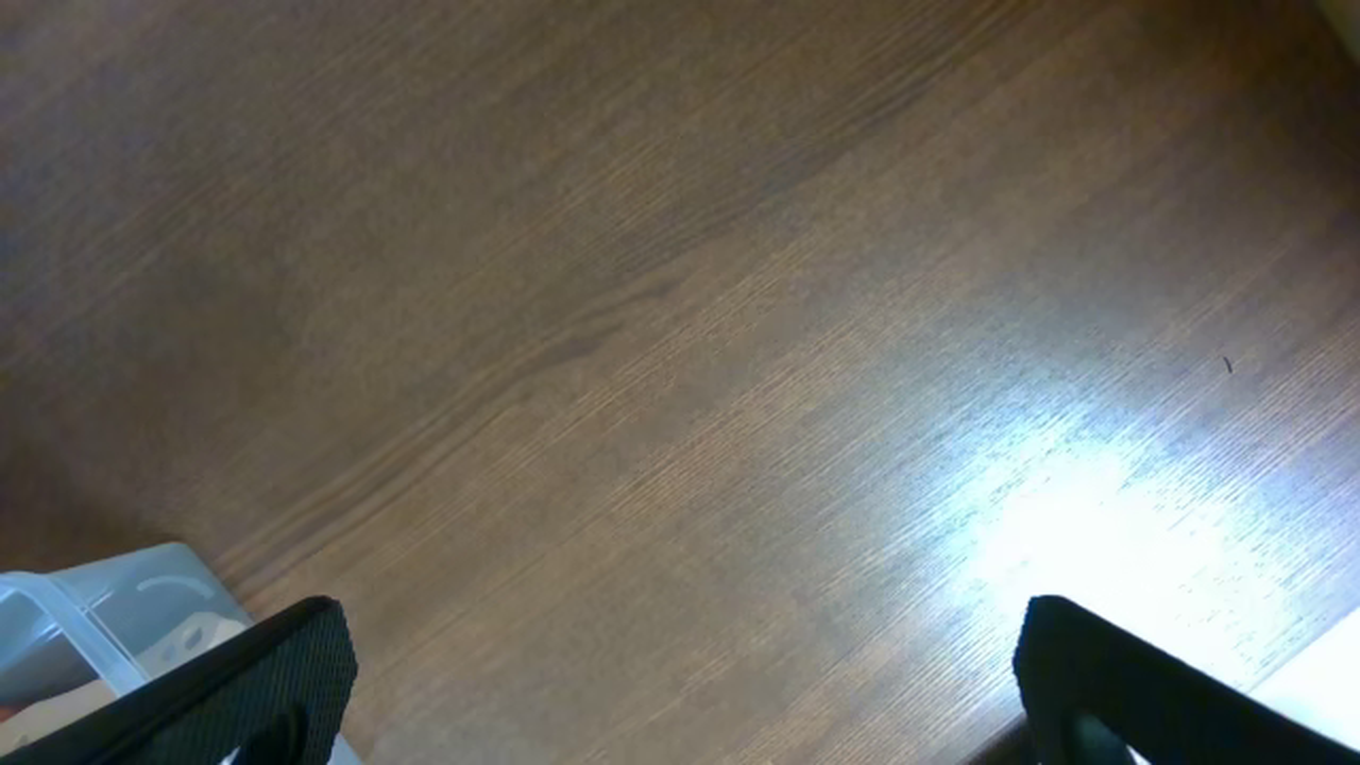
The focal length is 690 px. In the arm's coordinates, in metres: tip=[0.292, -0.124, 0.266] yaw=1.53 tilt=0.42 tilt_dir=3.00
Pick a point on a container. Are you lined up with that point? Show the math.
Container: pixel (111, 619)
Spot straight below the gripper: (655, 440)
Offset right in the image ≈ -0.226 m
Offset up in the image ≈ -0.066 m
Image right, in the arm's axes = (cos(yaw), sin(yaw)) = (cos(1.53), sin(1.53)) = (0.041, 0.999)
Image up, in the arm's axes = (-sin(yaw), cos(yaw)) = (-0.999, 0.041)
Move = offset right · image right + offset up · image up = -0.226 · (0.041, 0.999) + (-0.066) · (-0.999, 0.041) = (0.057, -0.228) m
Goal = tip + move = (0.292, -0.124) + (0.057, -0.228) = (0.349, -0.352) m
Distance to move = √(0.057² + (-0.228)²) = 0.235 m
Lined up (within 0.02 m)? 0.235 ≥ 0.02, so no
